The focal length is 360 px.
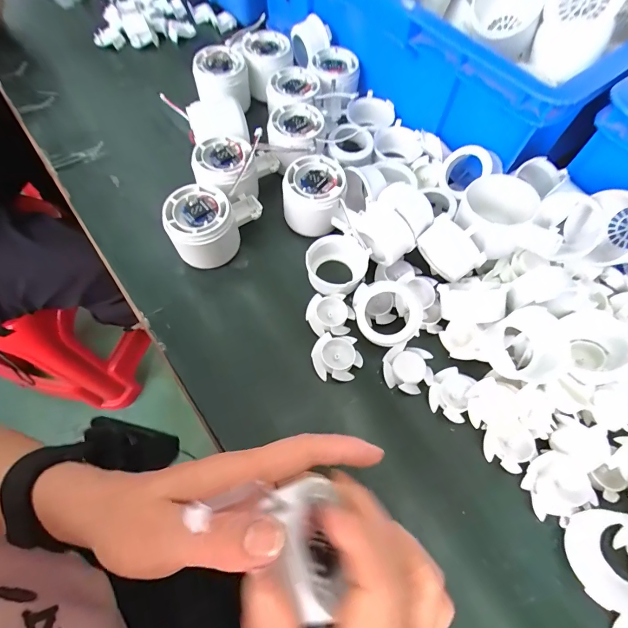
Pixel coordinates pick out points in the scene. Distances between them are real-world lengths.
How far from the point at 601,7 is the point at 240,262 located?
0.372 metres

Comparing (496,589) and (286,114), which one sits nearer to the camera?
(496,589)

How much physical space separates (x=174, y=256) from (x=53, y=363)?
1.996 feet

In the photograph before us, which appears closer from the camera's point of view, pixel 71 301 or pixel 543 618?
pixel 543 618

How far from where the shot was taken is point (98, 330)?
985 mm

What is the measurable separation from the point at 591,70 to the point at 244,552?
0.409 m

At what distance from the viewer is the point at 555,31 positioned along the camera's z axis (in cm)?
32.4

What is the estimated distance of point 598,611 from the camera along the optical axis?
0.773 ft

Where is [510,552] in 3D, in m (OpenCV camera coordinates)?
(0.136, 0.166, 0.250)

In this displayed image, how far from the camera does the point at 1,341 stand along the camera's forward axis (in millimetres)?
671

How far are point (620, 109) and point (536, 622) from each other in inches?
14.46

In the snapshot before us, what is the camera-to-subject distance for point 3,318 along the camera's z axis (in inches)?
22.42

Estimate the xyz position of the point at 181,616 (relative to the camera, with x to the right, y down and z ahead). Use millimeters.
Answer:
(-126, 287, 343)

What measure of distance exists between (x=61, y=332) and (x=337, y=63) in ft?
2.250

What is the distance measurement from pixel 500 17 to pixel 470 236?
0.841 ft

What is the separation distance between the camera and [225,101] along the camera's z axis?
1.188ft

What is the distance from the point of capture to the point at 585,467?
0.259 m

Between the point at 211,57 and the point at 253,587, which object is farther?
the point at 211,57

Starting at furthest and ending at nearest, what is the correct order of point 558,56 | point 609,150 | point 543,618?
1. point 558,56
2. point 609,150
3. point 543,618

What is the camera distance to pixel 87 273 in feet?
1.755

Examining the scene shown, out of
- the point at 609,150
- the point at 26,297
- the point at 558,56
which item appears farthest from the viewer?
the point at 26,297

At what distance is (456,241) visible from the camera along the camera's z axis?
0.939 ft

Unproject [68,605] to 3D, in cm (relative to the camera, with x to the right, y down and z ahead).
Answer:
(-15.5, 18.4, 22.8)
